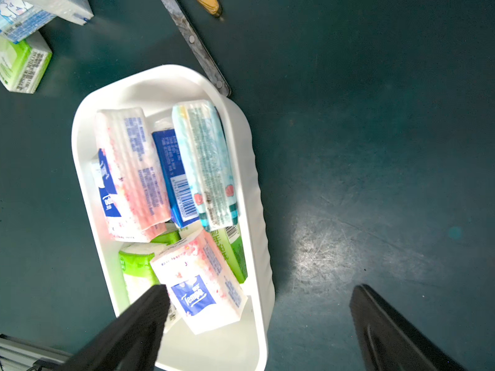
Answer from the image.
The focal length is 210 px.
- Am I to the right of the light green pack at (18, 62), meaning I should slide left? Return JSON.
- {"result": true}
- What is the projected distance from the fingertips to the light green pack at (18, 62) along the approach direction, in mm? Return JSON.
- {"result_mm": 230}
